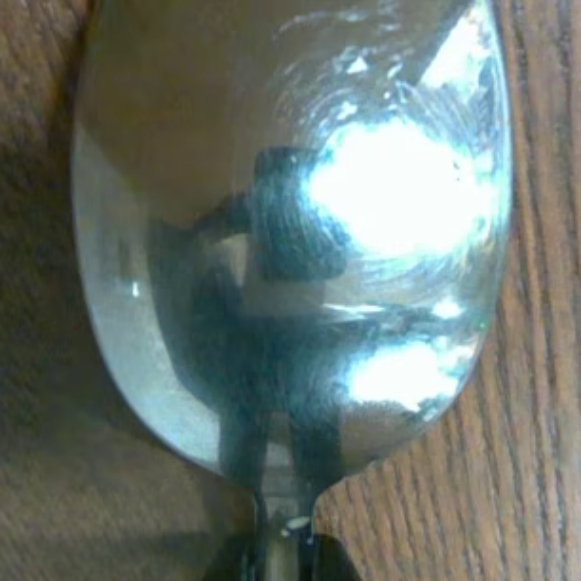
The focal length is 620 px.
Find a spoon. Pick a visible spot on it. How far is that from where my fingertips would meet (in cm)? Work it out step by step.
Where the fingertips would meet: pixel (278, 565), depth ≈ 9.5 cm
Spoon: pixel (295, 152), depth ≈ 6.5 cm
Ahead = object depth - fingertip depth = 6.5 - 9.5 = -3.0 cm
Right of the fingertips ≈ 0.2 cm
Down from the fingertips ≈ -5.4 cm
Distance = √(ahead² + right² + down²) = √((-3.0)² + 0.2² + (-5.4)²) = 6.2 cm
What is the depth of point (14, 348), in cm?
8.0
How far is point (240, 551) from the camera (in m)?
0.085
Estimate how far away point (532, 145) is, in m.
0.067
